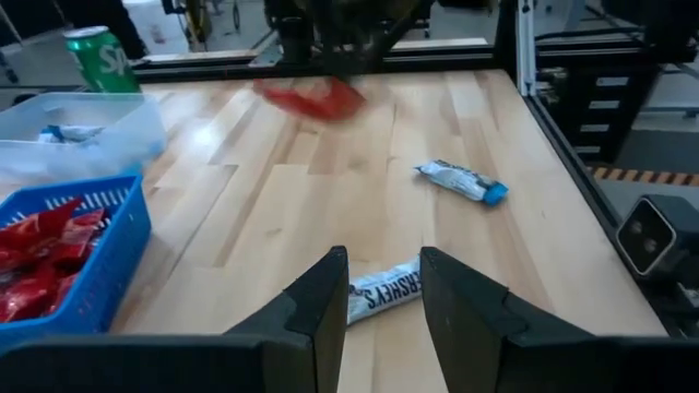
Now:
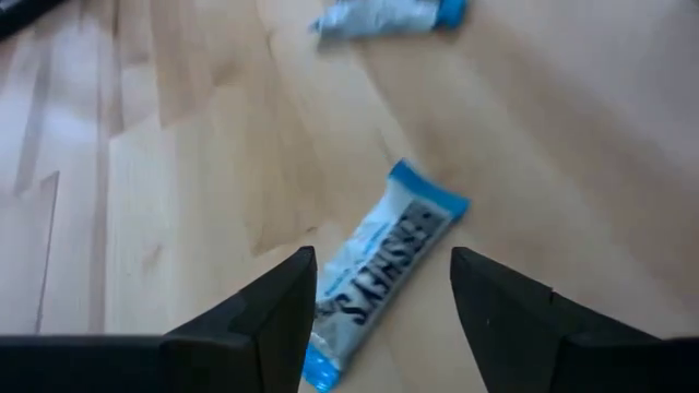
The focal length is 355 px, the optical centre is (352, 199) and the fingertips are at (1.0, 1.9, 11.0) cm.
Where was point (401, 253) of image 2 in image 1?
[405, 288]
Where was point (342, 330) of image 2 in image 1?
[360, 305]
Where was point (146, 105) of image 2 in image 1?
[304, 158]
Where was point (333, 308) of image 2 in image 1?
[361, 293]
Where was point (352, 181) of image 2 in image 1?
[397, 248]
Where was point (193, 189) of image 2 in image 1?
[311, 211]
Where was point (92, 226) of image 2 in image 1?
[245, 201]
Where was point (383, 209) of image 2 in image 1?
[407, 265]
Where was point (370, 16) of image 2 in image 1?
[450, 178]
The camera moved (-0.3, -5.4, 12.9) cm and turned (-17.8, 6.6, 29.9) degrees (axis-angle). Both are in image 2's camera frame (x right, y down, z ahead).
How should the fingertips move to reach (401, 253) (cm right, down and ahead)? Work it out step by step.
Same point in image 1: (405, 288)
Lens distortion: small
Corrected for the turn = (405, 288) rotated by (17.8, -6.6, -29.9) degrees = (373, 154)
Shift in y = 154 - 253 = -99 px
Pixels from centre = 154 - 199 = -45 px
Depth = (focal length * move down - pixels from centre * move ahead) / shift = (355 * (-5.4) - (-45) * 12.9) / (-99) = (-1917 - (-580.5)) / (-99) = -1336.5 / (-99) = 13.5 cm
Right of the camera = (x - centre x) * depth / focal length = (401 - 352) * 13.5 / 355 = 1.9 cm
Down from the camera = (y - centre y) * depth / focal length = (253 - 199) * 13.5 / 355 = 2.1 cm
From the fingertips = (right, down, depth) - fingertips = (1.9, 2.1, 13.5) - (1.0, 1.9, 11.0) = (0.9, 0.2, 2.5) cm
If I closed now, would that point be between the fingertips? no
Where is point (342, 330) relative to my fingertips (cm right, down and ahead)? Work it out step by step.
Same point in image 1: (360, 305)
Lens distortion: small
Corrected for the turn = (360, 305) rotated by (17.8, -6.6, -29.9) degrees = (343, 189)
Shift in y = 189 - 330 = -141 px
Pixels from centre = 189 - 199 = -10 px
Depth = (focal length * move down - pixels from centre * move ahead) / shift = (355 * (-5.4) - (-10) * 12.9) / (-141) = (-1917 - (-129)) / (-141) = -1788 / (-141) = 12.7 cm
Right of the camera = (x - centre x) * depth / focal length = (342 - 352) * 12.7 / 355 = -0.4 cm
Down from the camera = (y - centre y) * depth / focal length = (330 - 199) * 12.7 / 355 = 4.7 cm
From the fingertips = (right, down, depth) - fingertips = (-0.4, 4.7, 12.7) - (1.0, 1.9, 11.0) = (-1.4, 2.8, 1.7) cm
If I closed now, would that point be between the fingertips? no
